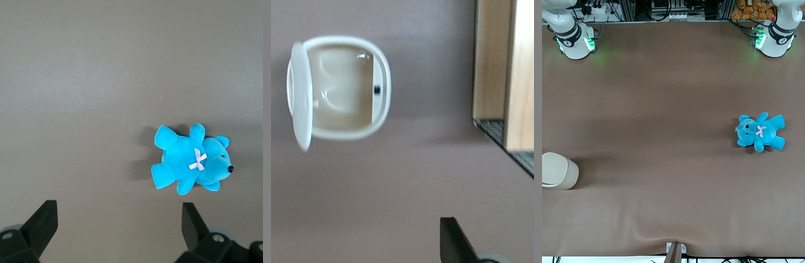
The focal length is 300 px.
<question>What depth would a depth sensor at the camera report for pixel (305,12) (millimetres)? Reply in plain English.</question>
<answer>It's roughly 469mm from the lens.</answer>
<question>Can you tell how far the trash can at (345,91) is from the camera (millimetres)? Reply in plain English.</question>
<answer>Looks like 506mm.</answer>
<question>From the camera, how far is pixel (280,67) (millimetres)? Reply in plain English.</question>
<answer>Roughly 493mm from the viewpoint.</answer>
<question>Tell me if pixel (306,16) is beyond 200mm from the camera.</question>
<answer>yes</answer>
<question>How far does pixel (486,111) lie from the point of view of this shot (millimetres)? Reply in plain English.</question>
<answer>Estimated at 511mm.</answer>
<question>How far from the camera would you say pixel (438,196) is (millimetres)? Reply in plain English.</question>
<answer>Maybe 573mm.</answer>
<question>Give the depth of pixel (424,56) relative to the camera. (in millimetres) Reply in plain English.</question>
<answer>499mm from the camera.</answer>
